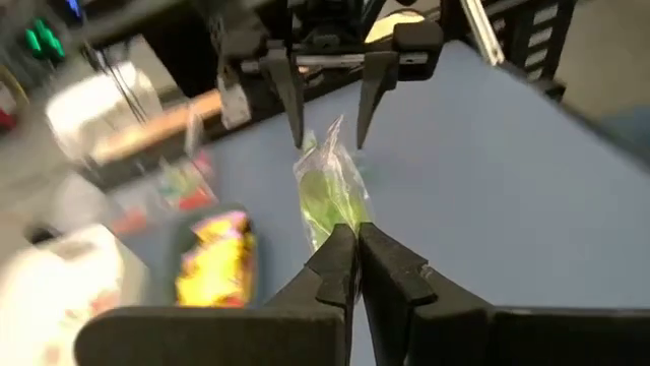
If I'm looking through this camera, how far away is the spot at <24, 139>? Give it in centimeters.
294.8 cm

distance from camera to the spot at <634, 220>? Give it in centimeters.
31.3 cm

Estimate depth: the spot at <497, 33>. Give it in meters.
0.623 m

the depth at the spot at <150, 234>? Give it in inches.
19.4 in

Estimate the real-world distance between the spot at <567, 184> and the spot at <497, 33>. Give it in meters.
0.401 m

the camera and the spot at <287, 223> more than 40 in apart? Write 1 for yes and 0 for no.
0

